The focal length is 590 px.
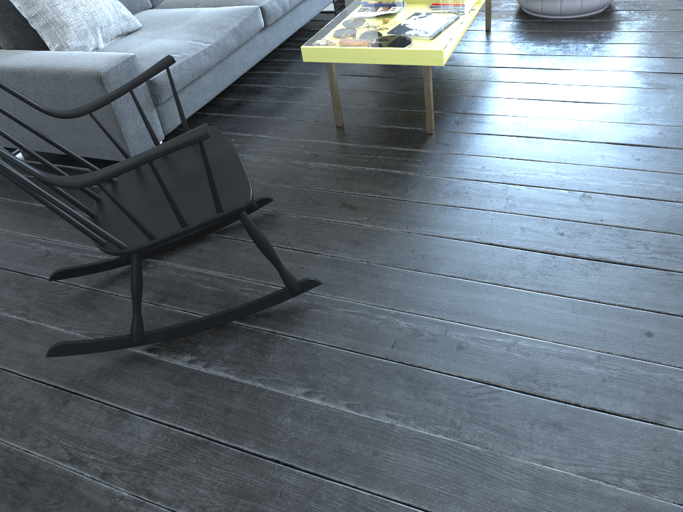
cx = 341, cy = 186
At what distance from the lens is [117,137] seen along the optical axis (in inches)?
94.5

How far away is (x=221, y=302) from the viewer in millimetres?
1794

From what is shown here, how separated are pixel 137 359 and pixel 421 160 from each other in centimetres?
126

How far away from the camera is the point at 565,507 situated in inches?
46.0

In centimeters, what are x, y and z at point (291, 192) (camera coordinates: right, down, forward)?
(-19, 2, 226)

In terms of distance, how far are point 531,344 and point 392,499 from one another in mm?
535

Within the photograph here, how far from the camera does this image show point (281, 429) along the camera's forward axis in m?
1.40

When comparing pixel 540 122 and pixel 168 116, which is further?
pixel 168 116

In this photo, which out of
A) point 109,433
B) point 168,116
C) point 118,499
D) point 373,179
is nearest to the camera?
point 118,499

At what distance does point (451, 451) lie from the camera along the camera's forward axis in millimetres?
1299

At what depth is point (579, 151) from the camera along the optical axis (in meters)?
2.23

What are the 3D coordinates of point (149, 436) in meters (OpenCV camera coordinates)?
(-0.47, 0.61, 1.43)

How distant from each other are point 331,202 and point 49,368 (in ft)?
3.42

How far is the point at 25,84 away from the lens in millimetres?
2436

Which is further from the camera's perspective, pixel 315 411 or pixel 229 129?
pixel 229 129

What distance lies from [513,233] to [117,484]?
1.31m

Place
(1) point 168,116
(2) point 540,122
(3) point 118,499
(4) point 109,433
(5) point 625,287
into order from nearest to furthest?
(3) point 118,499 < (4) point 109,433 < (5) point 625,287 < (2) point 540,122 < (1) point 168,116

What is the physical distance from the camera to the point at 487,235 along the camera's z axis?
74.4 inches

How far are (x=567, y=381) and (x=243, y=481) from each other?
2.58ft

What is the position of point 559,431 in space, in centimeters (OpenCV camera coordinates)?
(48, 55, 130)

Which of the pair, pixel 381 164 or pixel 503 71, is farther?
pixel 503 71

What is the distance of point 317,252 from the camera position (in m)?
1.93

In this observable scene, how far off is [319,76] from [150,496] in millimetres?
2297
